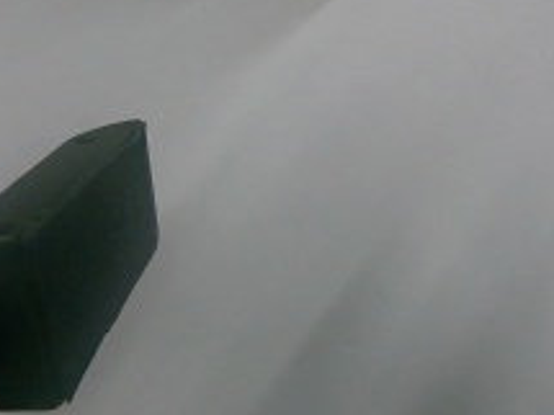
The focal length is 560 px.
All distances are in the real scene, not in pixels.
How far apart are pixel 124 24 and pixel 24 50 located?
36 mm

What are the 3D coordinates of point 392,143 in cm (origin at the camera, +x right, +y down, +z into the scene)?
(3.5, -1.9, 16.3)

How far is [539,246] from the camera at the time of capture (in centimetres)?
14.0

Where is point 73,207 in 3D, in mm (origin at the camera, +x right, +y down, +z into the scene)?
(-27, 0, 78)

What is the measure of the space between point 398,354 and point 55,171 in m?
0.086

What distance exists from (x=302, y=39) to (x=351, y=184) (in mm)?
61

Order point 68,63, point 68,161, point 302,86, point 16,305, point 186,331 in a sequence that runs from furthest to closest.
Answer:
point 68,63 > point 302,86 > point 186,331 > point 68,161 > point 16,305

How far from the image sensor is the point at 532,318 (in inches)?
5.16

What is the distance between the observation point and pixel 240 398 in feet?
0.439

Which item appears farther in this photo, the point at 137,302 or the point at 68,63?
the point at 68,63

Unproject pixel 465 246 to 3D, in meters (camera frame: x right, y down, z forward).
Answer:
(0.049, 0.010, 0.143)

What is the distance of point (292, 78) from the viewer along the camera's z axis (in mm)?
181

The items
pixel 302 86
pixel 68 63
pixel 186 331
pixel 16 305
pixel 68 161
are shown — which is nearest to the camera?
pixel 16 305

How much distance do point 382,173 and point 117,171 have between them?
88 millimetres

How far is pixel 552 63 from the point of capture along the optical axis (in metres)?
0.168

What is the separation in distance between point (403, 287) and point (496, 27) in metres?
0.100

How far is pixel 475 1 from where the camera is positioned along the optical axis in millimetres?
187

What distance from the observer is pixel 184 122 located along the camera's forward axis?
179 millimetres

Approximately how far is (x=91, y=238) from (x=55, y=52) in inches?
5.76

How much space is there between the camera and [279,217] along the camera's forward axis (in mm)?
156

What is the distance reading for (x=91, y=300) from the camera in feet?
0.269

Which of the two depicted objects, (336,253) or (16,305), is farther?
(336,253)
